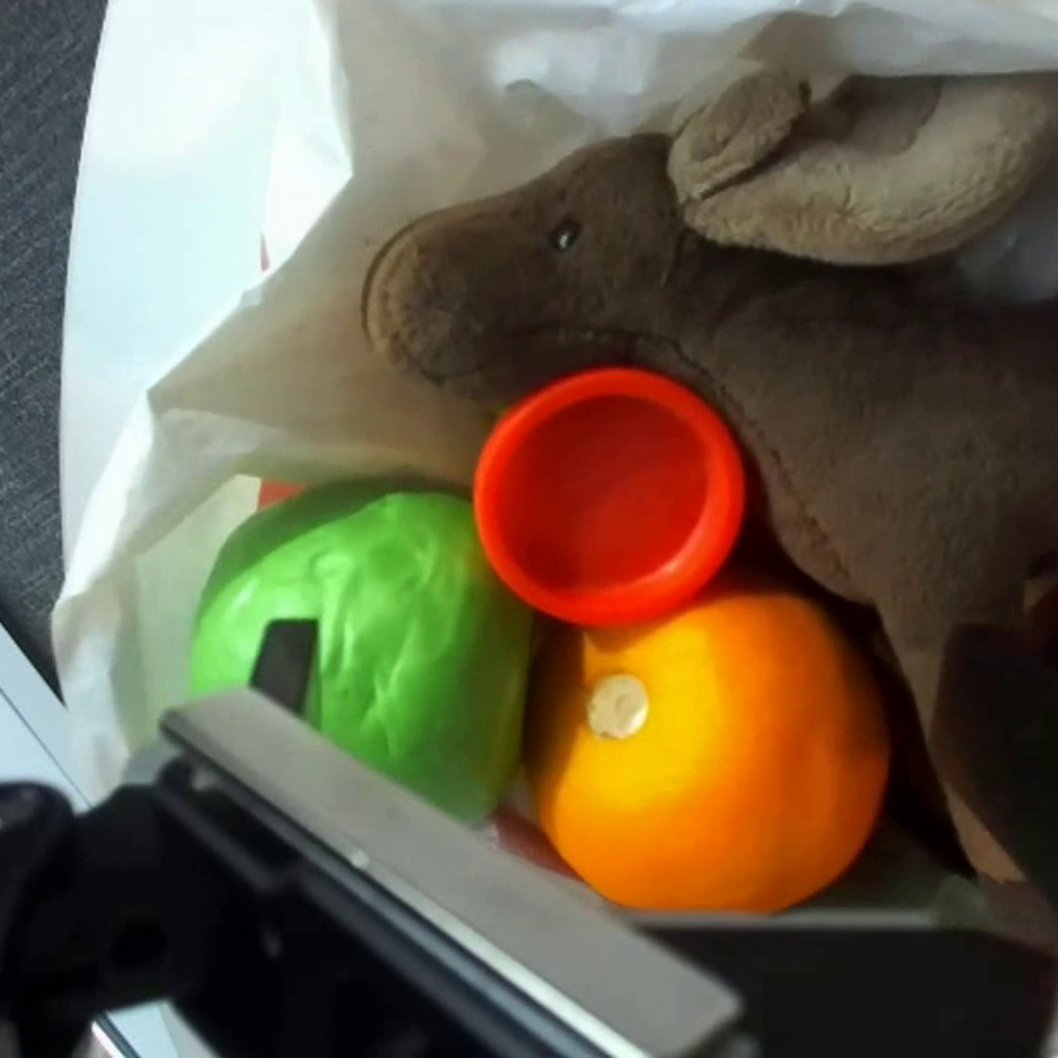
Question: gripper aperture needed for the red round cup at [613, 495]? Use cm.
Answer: about 5.0 centimetres

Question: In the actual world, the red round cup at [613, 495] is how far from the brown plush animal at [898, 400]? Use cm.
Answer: about 5.3 centimetres

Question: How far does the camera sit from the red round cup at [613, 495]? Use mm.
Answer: about 222 millimetres

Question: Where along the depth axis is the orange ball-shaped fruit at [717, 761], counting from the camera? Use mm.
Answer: about 219 millimetres

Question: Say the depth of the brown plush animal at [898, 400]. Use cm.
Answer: about 20.2 centimetres

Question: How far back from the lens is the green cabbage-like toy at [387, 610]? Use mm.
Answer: about 222 millimetres

